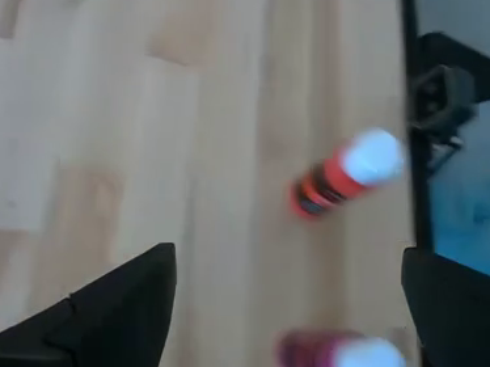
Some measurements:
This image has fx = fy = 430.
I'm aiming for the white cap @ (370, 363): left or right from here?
Right!

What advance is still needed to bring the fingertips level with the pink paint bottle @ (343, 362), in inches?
Around 2.8 inches forward.

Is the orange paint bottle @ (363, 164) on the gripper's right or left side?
Right, as far as I can tell.

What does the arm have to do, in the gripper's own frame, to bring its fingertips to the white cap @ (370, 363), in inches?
The fingertips will meet the white cap @ (370, 363) after a gripper-frame move of 1.8 inches right, 3.6 inches down and 2.5 inches forward.

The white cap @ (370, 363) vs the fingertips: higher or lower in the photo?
In the photo, the white cap @ (370, 363) appears lower than the fingertips.

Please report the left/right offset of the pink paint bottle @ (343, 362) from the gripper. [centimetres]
For the pink paint bottle @ (343, 362): 3.4 centimetres right.

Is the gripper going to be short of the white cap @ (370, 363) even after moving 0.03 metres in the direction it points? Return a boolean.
true

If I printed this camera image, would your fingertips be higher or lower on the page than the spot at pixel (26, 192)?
In the camera image, the fingertips appear lower than the spot at pixel (26, 192).

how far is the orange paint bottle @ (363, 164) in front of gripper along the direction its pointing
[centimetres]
I'd say 13.2 centimetres.

